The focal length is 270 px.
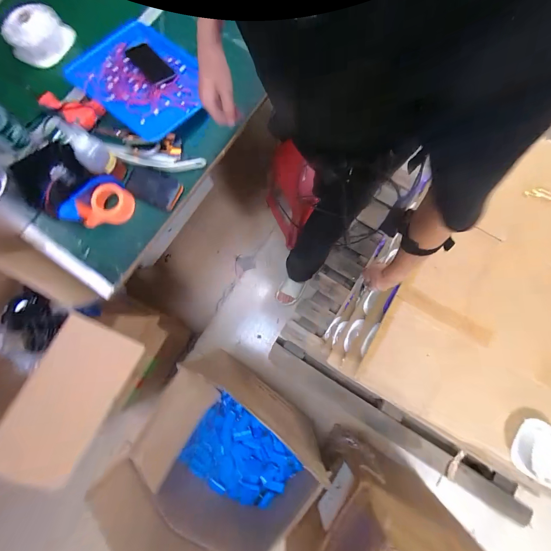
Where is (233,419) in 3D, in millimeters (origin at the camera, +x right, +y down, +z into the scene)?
(-153, 522, 959)

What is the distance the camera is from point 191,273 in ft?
4.177

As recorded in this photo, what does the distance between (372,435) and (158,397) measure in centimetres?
91.9

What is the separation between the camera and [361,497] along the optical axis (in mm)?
718

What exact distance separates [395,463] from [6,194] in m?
1.559

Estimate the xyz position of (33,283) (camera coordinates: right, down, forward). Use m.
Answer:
(-0.583, 0.018, 0.639)

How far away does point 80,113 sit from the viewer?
25.62 inches

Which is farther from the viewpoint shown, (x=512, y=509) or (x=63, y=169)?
(x=512, y=509)

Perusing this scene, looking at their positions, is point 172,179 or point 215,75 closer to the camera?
point 215,75

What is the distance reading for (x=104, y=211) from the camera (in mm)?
603

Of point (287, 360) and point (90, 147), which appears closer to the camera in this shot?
point (90, 147)

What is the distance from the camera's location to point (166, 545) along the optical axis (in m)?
0.791

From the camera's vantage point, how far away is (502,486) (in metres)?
1.021

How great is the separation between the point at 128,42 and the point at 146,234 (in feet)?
1.690

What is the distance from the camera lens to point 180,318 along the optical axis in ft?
3.947

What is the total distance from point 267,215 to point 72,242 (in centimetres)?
86.0

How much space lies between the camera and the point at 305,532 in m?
0.830

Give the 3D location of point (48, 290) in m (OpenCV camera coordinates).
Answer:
(-0.568, 0.038, 0.663)

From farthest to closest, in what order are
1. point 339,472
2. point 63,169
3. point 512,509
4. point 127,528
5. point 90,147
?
point 512,509 > point 339,472 > point 127,528 > point 63,169 > point 90,147

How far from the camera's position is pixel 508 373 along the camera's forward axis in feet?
2.402

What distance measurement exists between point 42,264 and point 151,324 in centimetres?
36.6

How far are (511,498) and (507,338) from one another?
2.437 ft

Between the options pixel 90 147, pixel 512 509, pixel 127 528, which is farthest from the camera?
pixel 512 509
